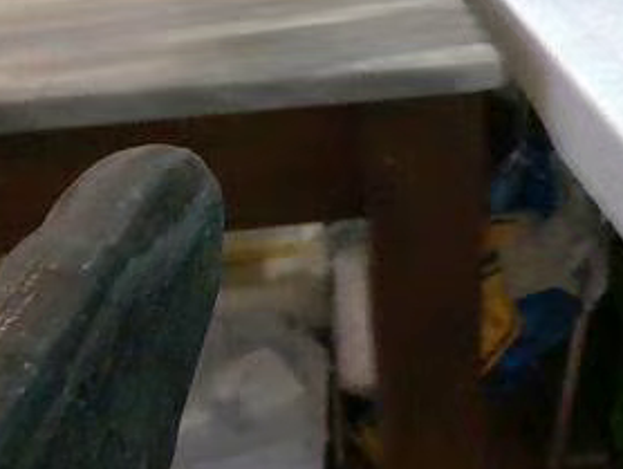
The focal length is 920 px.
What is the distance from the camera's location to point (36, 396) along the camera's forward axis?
6.5cm

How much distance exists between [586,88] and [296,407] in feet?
1.911

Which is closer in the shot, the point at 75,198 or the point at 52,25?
the point at 75,198

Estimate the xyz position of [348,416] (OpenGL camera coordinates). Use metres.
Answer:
(0.039, -0.183, -0.951)

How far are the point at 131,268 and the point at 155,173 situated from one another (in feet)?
0.056

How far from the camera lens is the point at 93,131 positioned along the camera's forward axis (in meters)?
0.415

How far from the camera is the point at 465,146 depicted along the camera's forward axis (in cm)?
43.4

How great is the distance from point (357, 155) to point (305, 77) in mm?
52

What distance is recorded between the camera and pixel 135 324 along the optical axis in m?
0.078

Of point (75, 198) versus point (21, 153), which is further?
point (21, 153)

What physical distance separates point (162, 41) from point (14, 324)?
385 mm

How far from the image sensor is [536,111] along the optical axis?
0.415 meters

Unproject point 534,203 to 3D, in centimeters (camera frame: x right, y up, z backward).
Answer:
(20.3, 2.8, -81.4)

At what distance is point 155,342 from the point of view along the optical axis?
0.084 meters

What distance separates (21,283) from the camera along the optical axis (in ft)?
0.246

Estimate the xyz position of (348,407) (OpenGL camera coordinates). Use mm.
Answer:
(39, -174, -949)

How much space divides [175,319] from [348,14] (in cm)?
38.9

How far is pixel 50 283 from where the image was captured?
74mm

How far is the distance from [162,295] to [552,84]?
33.2 cm

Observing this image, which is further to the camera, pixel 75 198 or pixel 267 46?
pixel 267 46

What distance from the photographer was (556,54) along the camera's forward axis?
0.388 meters
